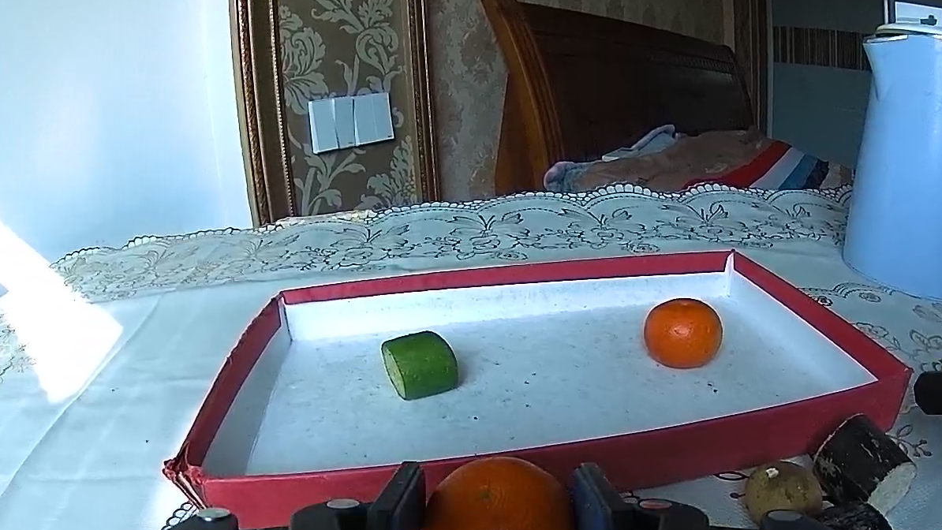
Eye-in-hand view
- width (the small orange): 4.6 cm
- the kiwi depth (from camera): 20.1 cm
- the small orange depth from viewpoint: 31.0 cm
